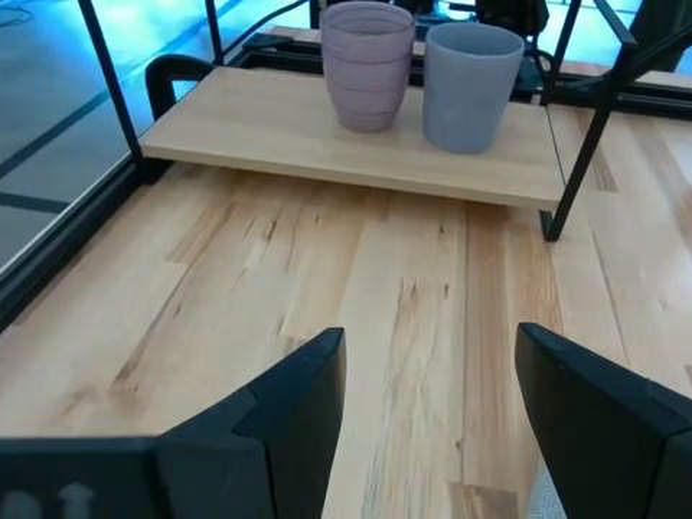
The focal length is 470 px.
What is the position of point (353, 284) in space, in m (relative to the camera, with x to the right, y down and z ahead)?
(0.007, 0.021, 0.385)

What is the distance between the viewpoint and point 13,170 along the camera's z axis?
190.0 cm

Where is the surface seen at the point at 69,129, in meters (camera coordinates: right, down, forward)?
(-1.197, -0.568, 2.136)

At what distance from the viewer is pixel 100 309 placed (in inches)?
14.31

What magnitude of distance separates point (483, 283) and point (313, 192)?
7.69 inches

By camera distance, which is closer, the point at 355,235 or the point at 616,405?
the point at 616,405

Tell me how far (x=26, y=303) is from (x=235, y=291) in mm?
150

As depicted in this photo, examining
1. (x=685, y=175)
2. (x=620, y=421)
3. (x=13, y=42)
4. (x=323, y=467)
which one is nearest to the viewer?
(x=620, y=421)

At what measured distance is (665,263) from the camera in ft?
1.339

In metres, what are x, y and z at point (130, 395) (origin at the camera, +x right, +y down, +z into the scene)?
(-0.138, 0.088, 0.311)

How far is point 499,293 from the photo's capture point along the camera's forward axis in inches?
14.88

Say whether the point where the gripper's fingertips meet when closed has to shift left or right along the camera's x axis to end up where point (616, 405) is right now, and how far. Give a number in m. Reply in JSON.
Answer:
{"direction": "right", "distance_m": 0.019}

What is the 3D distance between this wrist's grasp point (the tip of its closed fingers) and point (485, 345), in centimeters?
25.1

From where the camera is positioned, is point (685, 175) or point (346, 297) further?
point (685, 175)

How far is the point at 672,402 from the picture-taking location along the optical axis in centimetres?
6.3

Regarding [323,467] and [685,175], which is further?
[685,175]

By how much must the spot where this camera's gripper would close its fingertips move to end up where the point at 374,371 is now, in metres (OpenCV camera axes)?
(0.001, 0.057, 0.216)

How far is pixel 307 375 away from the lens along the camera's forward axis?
0.257 feet

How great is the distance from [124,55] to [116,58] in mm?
57

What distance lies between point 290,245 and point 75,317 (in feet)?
0.559

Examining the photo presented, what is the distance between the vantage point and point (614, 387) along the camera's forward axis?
6.9 centimetres

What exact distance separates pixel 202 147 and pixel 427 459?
336 millimetres

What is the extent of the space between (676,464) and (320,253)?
367 mm

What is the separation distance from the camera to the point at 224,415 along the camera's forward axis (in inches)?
2.59

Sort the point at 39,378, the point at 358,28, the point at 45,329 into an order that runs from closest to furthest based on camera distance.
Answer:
the point at 39,378
the point at 45,329
the point at 358,28

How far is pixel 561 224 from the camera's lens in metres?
0.415

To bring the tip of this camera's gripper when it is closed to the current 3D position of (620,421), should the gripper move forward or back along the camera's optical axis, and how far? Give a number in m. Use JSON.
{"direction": "back", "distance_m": 0.046}
